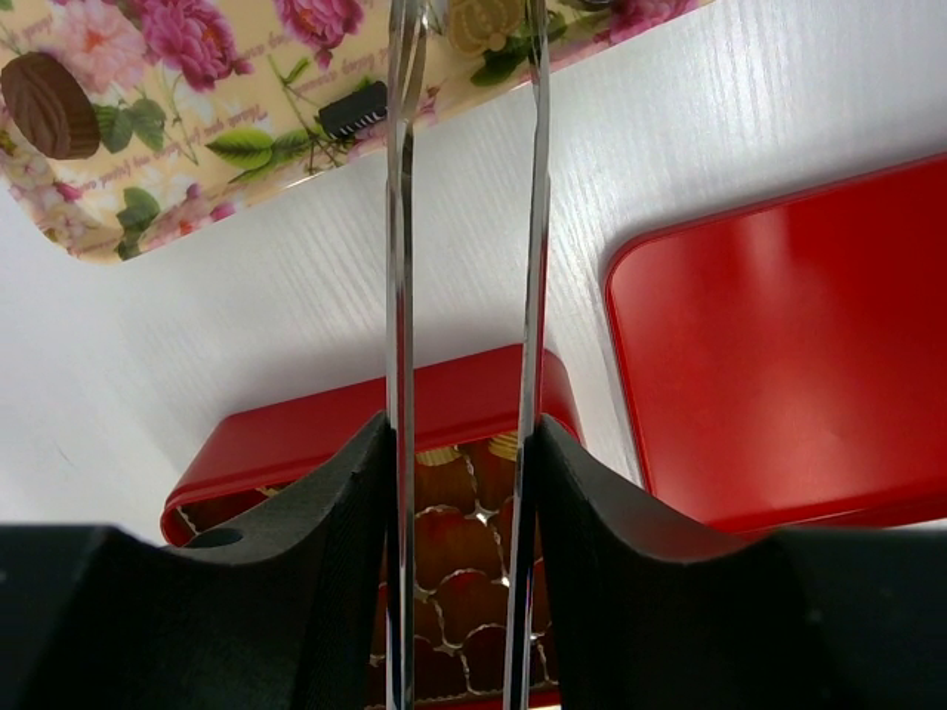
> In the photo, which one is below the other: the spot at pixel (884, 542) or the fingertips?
the spot at pixel (884, 542)
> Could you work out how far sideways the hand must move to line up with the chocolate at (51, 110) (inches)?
5.7 to the left
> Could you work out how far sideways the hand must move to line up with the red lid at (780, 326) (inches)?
5.4 to the right
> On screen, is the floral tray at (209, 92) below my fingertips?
no
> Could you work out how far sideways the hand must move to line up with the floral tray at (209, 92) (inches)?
3.6 to the left
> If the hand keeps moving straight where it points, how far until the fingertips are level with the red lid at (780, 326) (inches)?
3.5
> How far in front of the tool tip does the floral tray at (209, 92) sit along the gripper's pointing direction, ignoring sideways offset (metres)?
0.129
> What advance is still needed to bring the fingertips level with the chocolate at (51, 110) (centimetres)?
11.6
